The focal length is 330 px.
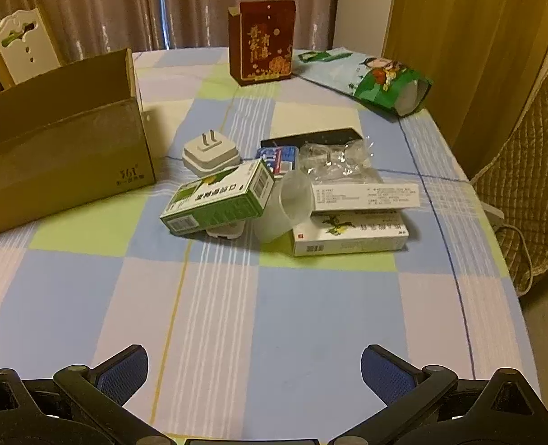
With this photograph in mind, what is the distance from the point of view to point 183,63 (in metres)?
0.69

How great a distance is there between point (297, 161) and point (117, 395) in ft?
1.12

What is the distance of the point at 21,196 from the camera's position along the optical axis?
1.108ft

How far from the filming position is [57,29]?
1.32 metres

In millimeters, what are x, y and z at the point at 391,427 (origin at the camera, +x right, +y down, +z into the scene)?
(26, 42, 58)

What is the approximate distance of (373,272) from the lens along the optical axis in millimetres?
347

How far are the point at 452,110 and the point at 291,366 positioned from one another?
0.93 m

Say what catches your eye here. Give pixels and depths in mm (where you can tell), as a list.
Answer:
- blue-labelled pack [278, 158]: 399 mm
- red gift box [262, 47]: 565 mm
- black phone [310, 137]
- green illustrated bag [374, 78]: 557 mm
- green-and-white medicine box [220, 200]: 310 mm
- padded chair [545, 171]

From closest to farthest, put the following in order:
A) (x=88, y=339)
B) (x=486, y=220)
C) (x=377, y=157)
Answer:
1. (x=88, y=339)
2. (x=486, y=220)
3. (x=377, y=157)

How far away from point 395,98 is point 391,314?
38.6cm

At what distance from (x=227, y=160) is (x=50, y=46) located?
131.1cm

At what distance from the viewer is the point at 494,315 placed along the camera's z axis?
12.35 inches

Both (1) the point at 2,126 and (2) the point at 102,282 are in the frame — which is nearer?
(2) the point at 102,282

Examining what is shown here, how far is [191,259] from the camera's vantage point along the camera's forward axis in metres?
0.34

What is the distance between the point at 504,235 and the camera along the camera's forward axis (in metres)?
0.81

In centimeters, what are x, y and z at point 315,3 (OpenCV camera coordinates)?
(20.7, -104.4, 134.3)

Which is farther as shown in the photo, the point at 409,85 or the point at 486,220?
the point at 409,85

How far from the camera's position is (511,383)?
6.8 cm
